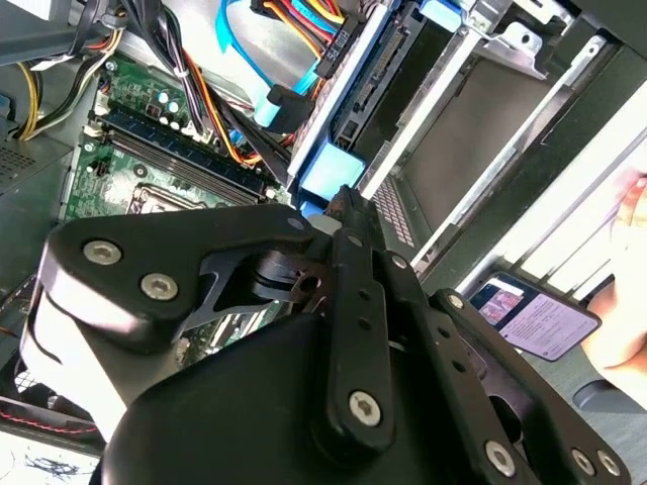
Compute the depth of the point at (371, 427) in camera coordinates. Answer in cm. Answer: 6.1 cm
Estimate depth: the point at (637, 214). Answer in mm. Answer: 354 mm
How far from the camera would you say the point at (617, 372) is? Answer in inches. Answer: 22.0 in
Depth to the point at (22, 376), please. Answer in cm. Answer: 30.8 cm
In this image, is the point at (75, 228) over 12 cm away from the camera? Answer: no
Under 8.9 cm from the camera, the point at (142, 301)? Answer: yes
